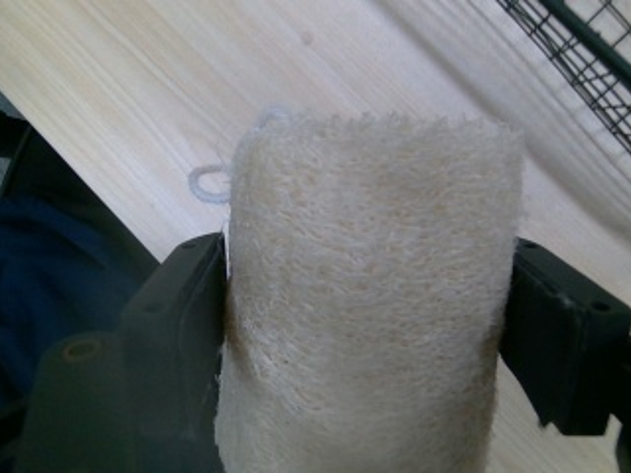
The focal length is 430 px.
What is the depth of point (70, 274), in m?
0.33
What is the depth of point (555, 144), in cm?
18.2
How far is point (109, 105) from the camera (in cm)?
24.5
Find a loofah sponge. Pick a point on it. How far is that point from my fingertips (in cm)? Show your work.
Where the fingertips would meet: at (348, 269), depth ≈ 11.2 cm
Loofah sponge: at (375, 200), depth ≈ 7.2 cm
Forward = object depth − fingertip depth = 7.2 − 11.2 = -4.0 cm
Right of the fingertips ≈ 0.1 cm
Down from the fingertips ≈ -1.5 cm
Straight-line distance = √(forward² + right² + down²) = √((-4.0)² + 0.1² + (-1.5)²) = 4.3 cm
